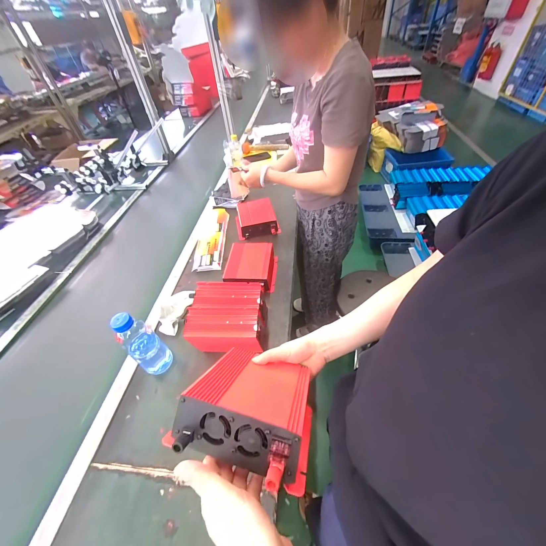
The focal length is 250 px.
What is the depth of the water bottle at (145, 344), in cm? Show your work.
Edges: (113, 315), (168, 369)
Real size ≈ 18.3 cm
Apparent size = √((168 - 113)² + (369 - 315)²) = 77 px
Distance from the camera = focal length · real size / apparent size = 250 · 18.3 / 77 = 59.4 cm
